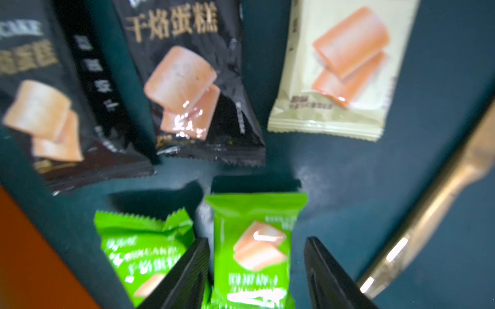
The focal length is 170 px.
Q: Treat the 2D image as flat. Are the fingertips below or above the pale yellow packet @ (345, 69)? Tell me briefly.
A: In the 2D image, the fingertips are below the pale yellow packet @ (345, 69).
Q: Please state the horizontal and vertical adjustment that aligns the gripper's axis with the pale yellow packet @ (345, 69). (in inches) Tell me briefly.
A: Go 1.3 in right and 3.3 in up.
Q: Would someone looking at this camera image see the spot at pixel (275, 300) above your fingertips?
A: No.
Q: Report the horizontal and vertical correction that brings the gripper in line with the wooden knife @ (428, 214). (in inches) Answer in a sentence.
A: The lateral and vertical move bringing the gripper in line with the wooden knife @ (428, 214) is 4.0 in right and 0.4 in up.
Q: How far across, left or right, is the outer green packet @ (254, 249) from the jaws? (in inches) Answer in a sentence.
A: The sideways correction needed to align the end effector with the outer green packet @ (254, 249) is 0.1 in left.
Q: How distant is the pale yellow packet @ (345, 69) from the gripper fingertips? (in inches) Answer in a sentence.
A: From the end effector fingertips to the pale yellow packet @ (345, 69) it is 3.6 in.
